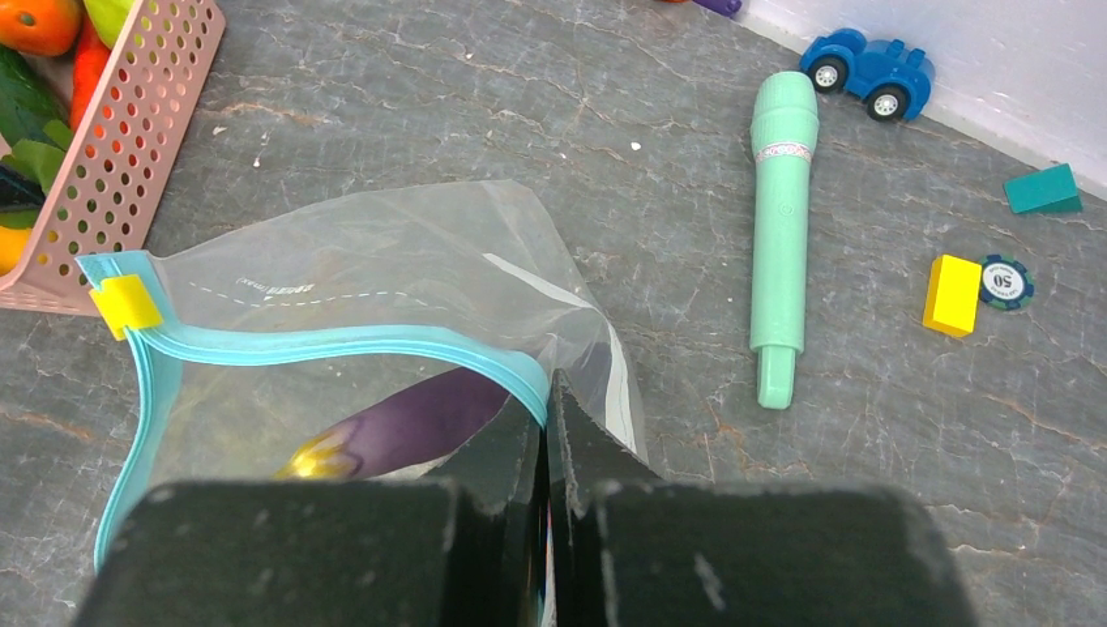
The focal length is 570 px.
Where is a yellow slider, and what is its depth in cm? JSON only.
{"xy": [127, 303], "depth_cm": 13.7}
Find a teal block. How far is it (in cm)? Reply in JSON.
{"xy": [1044, 188], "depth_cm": 38.7}
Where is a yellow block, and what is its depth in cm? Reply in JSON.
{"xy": [953, 294], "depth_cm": 36.6}
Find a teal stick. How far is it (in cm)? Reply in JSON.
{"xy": [783, 221], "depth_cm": 36.4}
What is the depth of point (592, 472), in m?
0.081
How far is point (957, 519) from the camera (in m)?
0.333
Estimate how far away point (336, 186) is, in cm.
41.8
